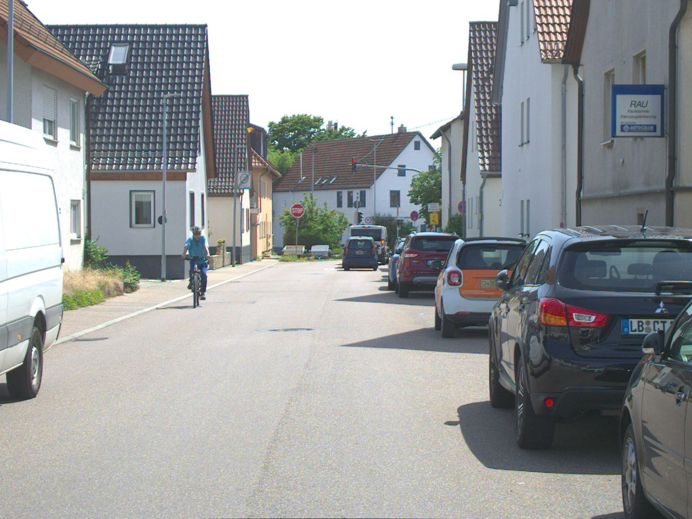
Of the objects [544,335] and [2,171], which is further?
[2,171]

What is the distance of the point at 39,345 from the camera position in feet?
45.5

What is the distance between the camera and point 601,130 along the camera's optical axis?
30.0 meters

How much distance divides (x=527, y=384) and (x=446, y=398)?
323 centimetres

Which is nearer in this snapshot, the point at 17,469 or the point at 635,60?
the point at 17,469

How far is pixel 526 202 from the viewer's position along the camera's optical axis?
44.2 metres

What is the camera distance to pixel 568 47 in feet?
117

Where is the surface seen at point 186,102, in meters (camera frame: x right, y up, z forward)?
(-5.95, 5.80, 55.13)

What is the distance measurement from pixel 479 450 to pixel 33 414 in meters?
4.47

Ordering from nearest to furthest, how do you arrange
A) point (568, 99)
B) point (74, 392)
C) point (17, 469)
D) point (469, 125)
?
point (17, 469) < point (74, 392) < point (568, 99) < point (469, 125)

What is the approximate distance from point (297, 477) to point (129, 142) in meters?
45.5

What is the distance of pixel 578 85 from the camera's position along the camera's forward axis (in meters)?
35.8

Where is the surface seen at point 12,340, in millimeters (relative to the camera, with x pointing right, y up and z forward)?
(-2826, -678, 12497)

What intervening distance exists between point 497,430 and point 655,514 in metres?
4.44

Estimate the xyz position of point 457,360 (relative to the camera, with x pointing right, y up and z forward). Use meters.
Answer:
(1.39, -1.26, 18.55)

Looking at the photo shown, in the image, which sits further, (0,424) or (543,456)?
(0,424)

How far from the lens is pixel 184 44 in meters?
56.7

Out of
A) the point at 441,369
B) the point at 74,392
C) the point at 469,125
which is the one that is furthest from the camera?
the point at 469,125

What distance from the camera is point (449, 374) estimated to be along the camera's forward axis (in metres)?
16.7

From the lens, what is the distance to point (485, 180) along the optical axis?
190 ft

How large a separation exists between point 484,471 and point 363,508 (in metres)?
1.51

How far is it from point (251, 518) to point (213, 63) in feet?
161

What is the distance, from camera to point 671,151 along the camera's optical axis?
76.3ft
